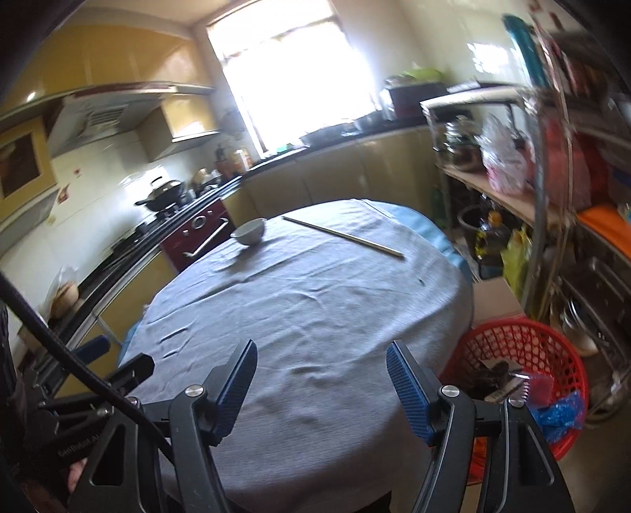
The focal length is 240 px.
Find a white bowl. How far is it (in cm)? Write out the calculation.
Pixel: (248, 234)
Edges: (237, 241), (264, 225)
Span in the image = √((264 - 237)² + (241 - 225)²) = 31 px
True span ≈ 9.6 cm
Distance from the camera = focal length · true span / span in the image = 240 · 9.6 / 31 = 74.3 cm
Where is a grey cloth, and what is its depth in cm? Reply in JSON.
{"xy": [320, 437], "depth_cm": 21.4}
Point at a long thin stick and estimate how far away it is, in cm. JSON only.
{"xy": [327, 230], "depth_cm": 62.1}
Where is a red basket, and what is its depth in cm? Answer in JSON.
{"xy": [487, 341], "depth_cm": 30.1}
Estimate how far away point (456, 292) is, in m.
0.29
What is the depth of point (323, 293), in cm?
41.6
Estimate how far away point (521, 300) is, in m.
0.49
